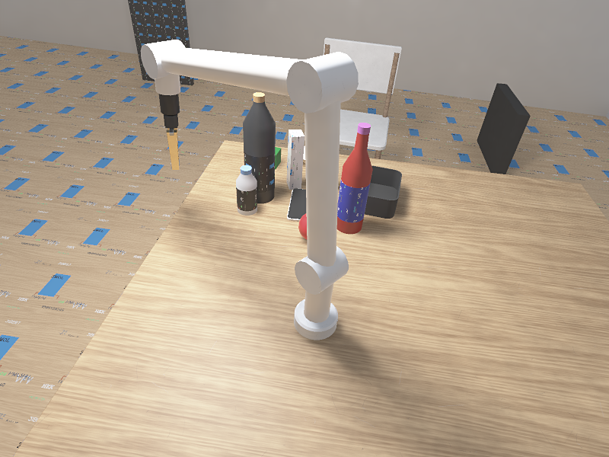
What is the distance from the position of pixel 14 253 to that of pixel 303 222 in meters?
1.703

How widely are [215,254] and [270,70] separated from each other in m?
0.535

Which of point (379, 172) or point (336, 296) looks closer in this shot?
point (336, 296)

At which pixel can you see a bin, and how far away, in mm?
(384, 189), 1301 mm

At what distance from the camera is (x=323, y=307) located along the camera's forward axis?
80.2 cm

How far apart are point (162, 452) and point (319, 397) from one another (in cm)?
27.4

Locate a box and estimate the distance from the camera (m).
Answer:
(294, 158), 1.206 m

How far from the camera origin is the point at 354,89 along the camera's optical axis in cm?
58.5

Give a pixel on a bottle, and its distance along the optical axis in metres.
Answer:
(247, 192), 1.106 metres

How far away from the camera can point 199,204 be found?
3.878 ft

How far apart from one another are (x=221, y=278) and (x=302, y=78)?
1.807 feet

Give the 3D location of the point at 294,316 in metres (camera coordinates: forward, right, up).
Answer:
(0.857, -0.022, -0.185)

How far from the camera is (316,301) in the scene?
2.588ft

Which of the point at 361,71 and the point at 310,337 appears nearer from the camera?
the point at 310,337

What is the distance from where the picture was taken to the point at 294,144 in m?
1.175

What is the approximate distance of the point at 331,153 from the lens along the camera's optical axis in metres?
0.615

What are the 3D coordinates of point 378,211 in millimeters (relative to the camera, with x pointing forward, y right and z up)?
(1174, 214, 49)

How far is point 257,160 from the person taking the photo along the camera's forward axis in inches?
43.78

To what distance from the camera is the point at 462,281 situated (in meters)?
0.998

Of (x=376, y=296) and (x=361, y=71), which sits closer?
(x=376, y=296)
